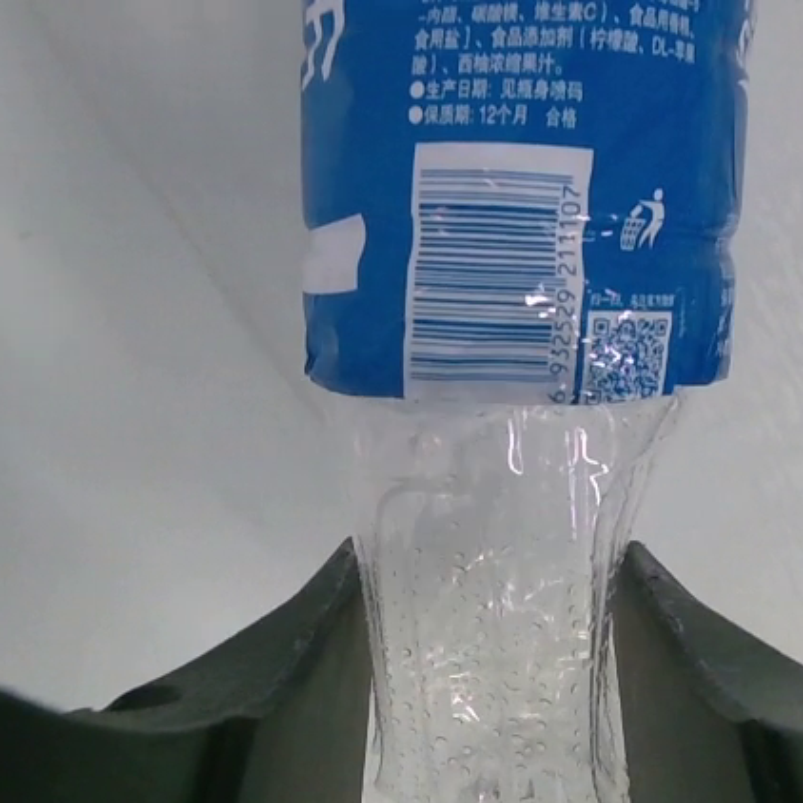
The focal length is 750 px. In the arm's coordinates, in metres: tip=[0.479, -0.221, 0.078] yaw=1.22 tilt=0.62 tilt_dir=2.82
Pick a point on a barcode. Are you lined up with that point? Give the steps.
Barcode: pixel (491, 257)
Spot straight below the gripper: (503, 550)
Offset right in the image ≈ 0.000 m
Offset up in the image ≈ 0.056 m
Image right, in the arm's axes = (cos(yaw), sin(yaw)) = (cos(1.22), sin(1.22)) = (0.344, 0.939)
Image up, in the arm's axes = (-sin(yaw), cos(yaw)) = (-0.939, 0.344)
Move = offset right × image right + offset up × image up = 0.000 × (0.344, 0.939) + 0.056 × (-0.939, 0.344) = (-0.053, 0.019) m
New position = tip + move = (0.479, -0.221) + (-0.053, 0.019) = (0.426, -0.202) m
Length of the move = √((-0.053)² + 0.019²) = 0.056 m
Lined up (within 0.02 m)? 0.056 ≥ 0.02, so no
